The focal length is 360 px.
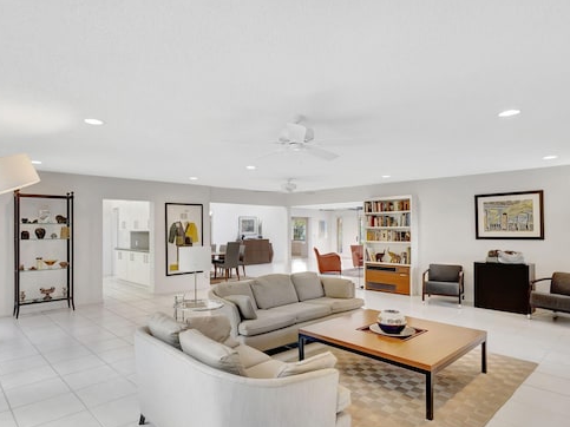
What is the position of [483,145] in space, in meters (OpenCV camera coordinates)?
(2.31, -0.79, 4.37)

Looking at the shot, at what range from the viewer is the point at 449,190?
7254mm

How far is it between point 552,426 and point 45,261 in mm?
6903

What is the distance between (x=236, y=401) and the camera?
1.76 metres

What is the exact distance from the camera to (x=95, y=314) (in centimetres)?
578

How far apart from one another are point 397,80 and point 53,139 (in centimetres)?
354

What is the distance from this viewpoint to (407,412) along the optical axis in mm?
2853

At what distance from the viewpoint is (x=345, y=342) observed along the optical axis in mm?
3283

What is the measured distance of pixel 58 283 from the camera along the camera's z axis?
623cm

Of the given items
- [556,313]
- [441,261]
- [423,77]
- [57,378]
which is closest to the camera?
[423,77]

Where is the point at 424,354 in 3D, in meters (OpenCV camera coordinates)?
(1.13, 1.16, 3.00)

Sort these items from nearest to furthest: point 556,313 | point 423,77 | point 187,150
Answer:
point 423,77
point 187,150
point 556,313

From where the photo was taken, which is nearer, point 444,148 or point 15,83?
point 15,83

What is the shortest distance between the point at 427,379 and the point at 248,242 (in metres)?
8.98

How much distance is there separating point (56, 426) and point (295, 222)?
1268cm

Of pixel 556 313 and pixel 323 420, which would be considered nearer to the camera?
pixel 323 420

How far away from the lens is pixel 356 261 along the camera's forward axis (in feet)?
36.2

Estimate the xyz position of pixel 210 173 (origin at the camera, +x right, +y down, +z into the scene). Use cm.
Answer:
(-134, -70, 641)

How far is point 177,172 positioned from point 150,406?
4461 mm

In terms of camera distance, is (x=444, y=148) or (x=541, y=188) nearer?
(x=444, y=148)

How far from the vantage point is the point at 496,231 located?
6.69 metres

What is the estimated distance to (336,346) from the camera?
329cm

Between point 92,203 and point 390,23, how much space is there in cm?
636
